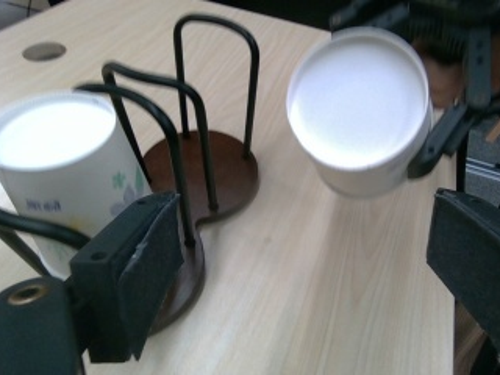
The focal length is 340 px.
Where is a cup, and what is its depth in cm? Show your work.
Position in the image: (57, 149)
Opposite edges: (8, 196), (120, 131)
Apparent size = √((120 - 8)² + (196 - 131)²) = 129 px
Physical size ≈ 5.3 cm
Depth = focal length · physical size / apparent size = 340 · 5.3 / 129 = 14.0 cm
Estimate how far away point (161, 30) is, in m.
0.489
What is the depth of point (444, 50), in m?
0.200
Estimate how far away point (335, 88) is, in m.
0.135
